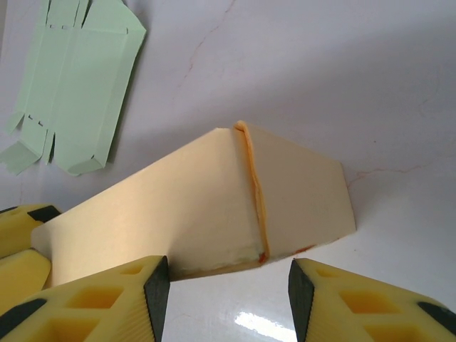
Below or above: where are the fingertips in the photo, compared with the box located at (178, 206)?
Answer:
below
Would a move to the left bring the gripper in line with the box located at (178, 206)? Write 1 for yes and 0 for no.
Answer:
1
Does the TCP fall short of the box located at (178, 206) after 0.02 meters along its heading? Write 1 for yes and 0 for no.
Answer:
0
